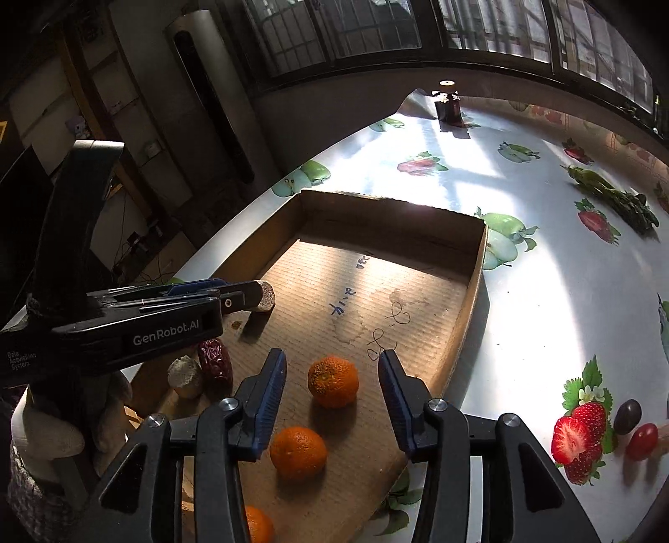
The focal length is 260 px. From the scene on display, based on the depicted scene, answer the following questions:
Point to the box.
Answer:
(474, 267)

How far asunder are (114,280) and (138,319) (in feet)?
5.976

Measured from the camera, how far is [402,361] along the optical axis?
163 mm

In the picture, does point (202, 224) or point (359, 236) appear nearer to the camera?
point (359, 236)

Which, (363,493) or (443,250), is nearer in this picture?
(363,493)

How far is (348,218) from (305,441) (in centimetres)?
21.2

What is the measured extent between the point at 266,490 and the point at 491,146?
1.741ft

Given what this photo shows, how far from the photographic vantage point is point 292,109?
1.410 m

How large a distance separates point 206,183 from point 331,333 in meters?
1.890

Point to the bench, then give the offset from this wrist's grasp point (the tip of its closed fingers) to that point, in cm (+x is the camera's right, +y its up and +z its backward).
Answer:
(543, 301), offset (17.1, 2.6, -2.5)

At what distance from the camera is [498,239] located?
0.675 ft

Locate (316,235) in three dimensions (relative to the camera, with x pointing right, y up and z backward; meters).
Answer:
(-0.015, 0.057, -0.272)

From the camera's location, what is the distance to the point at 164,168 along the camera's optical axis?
1385 millimetres

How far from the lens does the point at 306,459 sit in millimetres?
117

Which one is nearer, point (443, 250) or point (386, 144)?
point (443, 250)

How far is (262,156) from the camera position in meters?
1.685

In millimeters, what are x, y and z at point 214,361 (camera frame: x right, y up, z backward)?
(-89, -55, -176)

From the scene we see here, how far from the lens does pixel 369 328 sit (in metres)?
0.185

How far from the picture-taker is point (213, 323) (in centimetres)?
10.3
